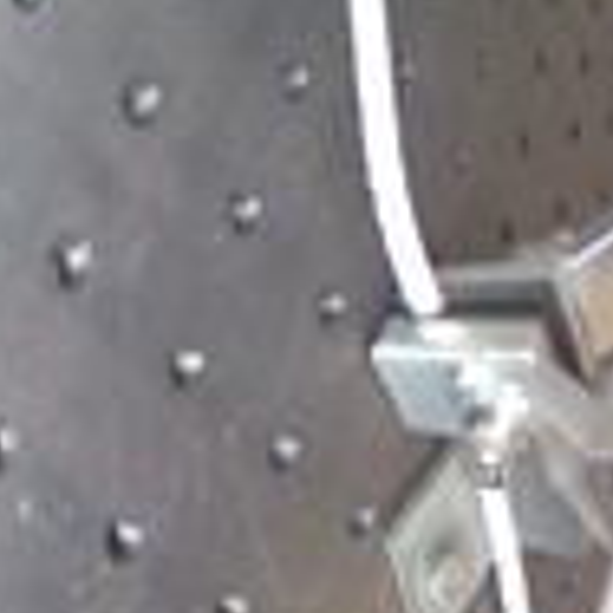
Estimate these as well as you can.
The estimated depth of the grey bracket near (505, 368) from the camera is 0.12 m.
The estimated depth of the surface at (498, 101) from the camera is 0.18 m.
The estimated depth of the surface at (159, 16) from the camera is 0.11 m.
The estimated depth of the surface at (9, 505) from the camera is 0.09 m.
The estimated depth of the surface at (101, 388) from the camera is 0.10 m.
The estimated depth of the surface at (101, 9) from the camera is 0.10 m.
